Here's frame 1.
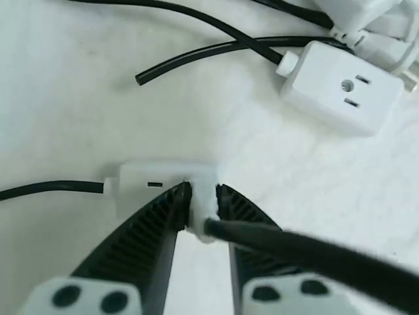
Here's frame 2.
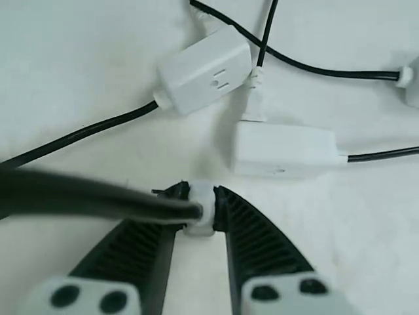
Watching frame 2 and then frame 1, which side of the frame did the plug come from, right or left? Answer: left
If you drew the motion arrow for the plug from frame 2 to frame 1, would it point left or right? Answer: right
